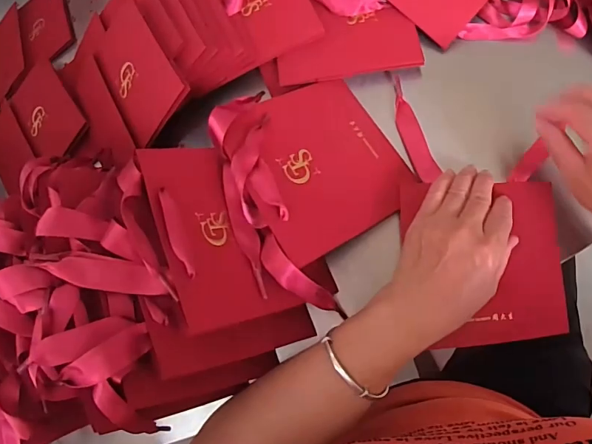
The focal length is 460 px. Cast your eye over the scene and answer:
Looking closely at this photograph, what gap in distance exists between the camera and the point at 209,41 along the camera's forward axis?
37.9 centimetres

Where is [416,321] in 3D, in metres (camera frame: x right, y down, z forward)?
(0.082, 0.072, 0.311)

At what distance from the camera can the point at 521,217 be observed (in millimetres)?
347

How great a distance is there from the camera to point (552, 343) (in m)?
0.503

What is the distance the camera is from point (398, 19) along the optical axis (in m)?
0.403

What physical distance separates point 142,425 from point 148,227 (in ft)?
0.462

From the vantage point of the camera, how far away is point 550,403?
1.612 ft

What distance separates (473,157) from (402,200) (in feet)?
0.384

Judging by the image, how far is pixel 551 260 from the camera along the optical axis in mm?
339

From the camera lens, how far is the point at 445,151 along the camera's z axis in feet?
1.400

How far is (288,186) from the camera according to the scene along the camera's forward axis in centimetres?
35.6

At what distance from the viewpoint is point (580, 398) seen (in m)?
0.472

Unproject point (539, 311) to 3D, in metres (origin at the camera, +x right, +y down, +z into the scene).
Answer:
(0.195, 0.081, 0.334)

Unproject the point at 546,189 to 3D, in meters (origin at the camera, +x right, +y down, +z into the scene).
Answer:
(0.214, -0.025, 0.349)

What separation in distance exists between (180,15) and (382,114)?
213 mm
